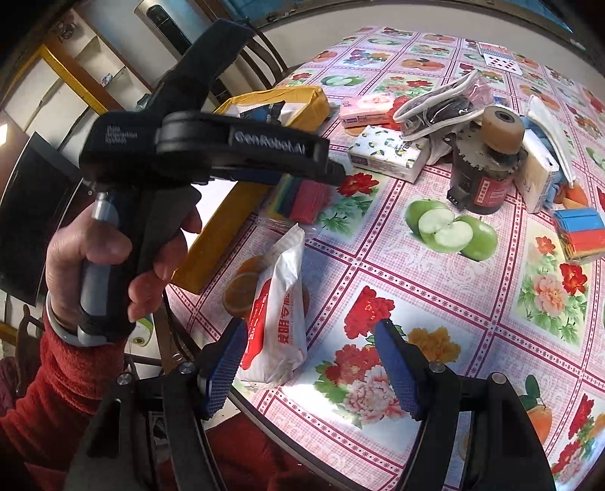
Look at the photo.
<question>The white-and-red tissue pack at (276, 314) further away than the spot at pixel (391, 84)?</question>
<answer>Nope</answer>
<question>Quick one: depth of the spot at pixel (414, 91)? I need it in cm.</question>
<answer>25.8 centimeters</answer>
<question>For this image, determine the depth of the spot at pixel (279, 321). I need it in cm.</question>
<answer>14.2 centimeters</answer>
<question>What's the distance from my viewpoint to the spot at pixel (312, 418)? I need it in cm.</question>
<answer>14.6 centimeters</answer>
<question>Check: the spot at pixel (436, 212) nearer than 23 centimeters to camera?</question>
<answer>Yep</answer>
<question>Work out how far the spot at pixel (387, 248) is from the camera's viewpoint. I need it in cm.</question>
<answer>18.4 centimeters</answer>
